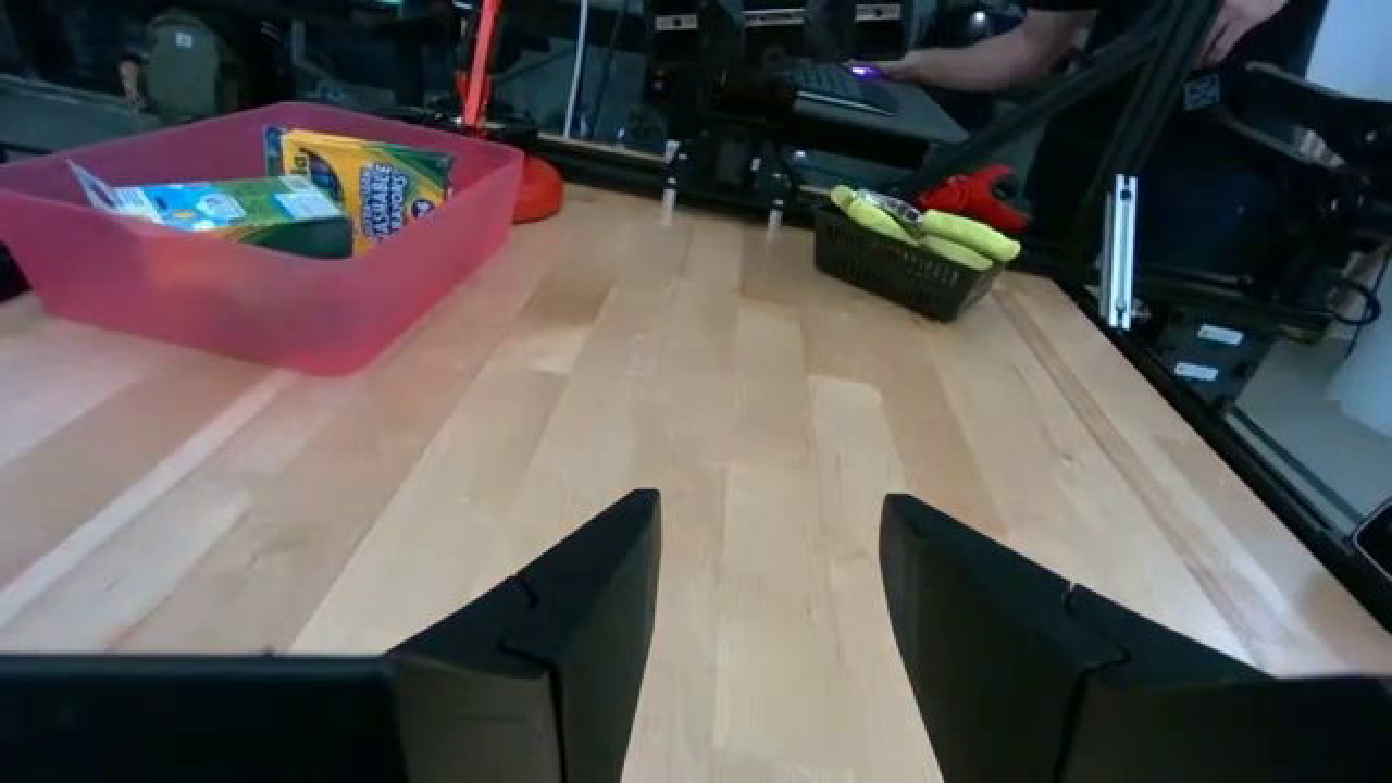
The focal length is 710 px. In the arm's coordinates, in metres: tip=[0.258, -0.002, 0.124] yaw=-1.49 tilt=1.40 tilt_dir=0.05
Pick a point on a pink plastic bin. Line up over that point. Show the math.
Pink plastic bin: pixel (205, 292)
Spot straight below the gripper: below the picture
Error right in the picture ≈ -0.234 m
Error up in the picture ≈ 0.230 m
Picture right, in the arm's axes = (cos(yaw), sin(yaw)) = (cos(-1.49), sin(-1.49)) = (0.081, -0.997)
Picture up, in the arm's axes = (-sin(yaw), cos(yaw)) = (0.997, 0.081)
Move = error right · picture right + error up · picture up = -0.234 · (0.081, -0.997) + 0.230 · (0.997, 0.081) = (0.210, 0.252) m
New position = tip + move = (0.258, -0.002) + (0.210, 0.252) = (0.468, 0.250) m
Length of the move = √(0.210² + 0.252²) = 0.328 m
Already lined up (within 0.02 m)? 0.328 ≥ 0.02, so no
